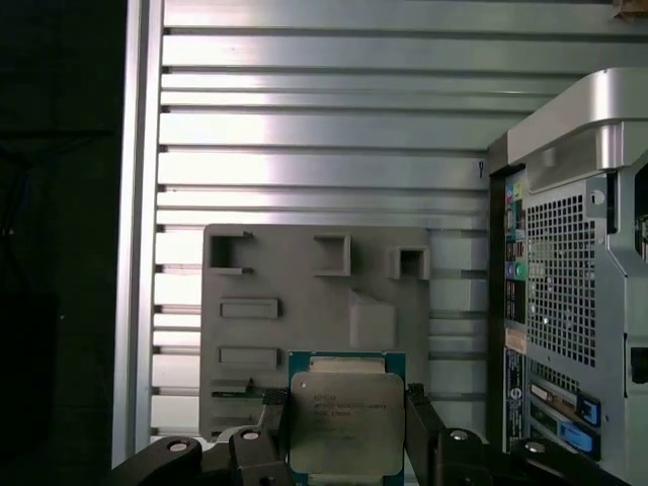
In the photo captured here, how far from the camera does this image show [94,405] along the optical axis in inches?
47.99

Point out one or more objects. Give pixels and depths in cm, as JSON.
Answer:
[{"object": "grey plastic fixture", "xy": [315, 305], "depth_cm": 38.4}, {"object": "cpu", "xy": [334, 413], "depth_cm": 14.9}]

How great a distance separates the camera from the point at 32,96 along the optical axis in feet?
4.141

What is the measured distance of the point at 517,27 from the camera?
39.8cm

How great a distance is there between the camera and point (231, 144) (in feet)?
1.301

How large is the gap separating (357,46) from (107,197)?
1.104 meters

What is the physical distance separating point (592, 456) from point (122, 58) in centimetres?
148.0

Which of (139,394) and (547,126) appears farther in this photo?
(139,394)

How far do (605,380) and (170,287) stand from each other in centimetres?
35.6

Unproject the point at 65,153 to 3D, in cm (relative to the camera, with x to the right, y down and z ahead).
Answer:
(-80.9, -29.6, 125.3)

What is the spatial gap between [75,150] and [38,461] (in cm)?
96.1

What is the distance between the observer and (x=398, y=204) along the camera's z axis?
15.48 inches

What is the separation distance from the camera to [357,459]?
0.486 feet

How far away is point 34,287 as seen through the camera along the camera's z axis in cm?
123.8

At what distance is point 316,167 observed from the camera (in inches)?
15.55

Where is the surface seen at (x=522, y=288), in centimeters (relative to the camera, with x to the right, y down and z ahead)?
(17.0, 3.5, 33.8)

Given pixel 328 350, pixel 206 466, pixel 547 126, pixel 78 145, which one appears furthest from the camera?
pixel 78 145
